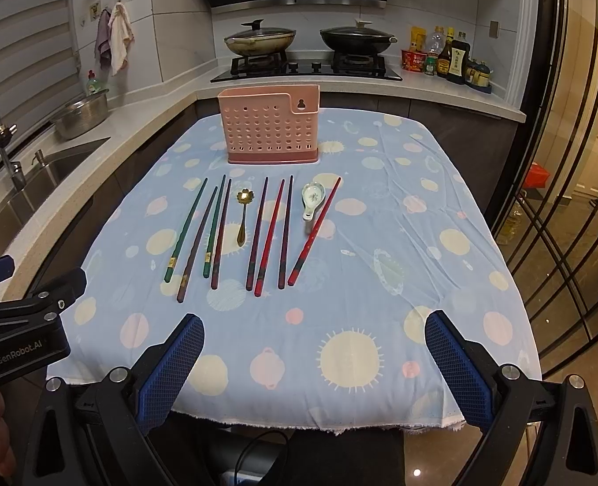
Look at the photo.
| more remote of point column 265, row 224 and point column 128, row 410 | point column 265, row 224 |
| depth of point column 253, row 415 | 23.7 centimetres |
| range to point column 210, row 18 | 104.6 centimetres |
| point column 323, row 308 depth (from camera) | 30.0 centimetres |
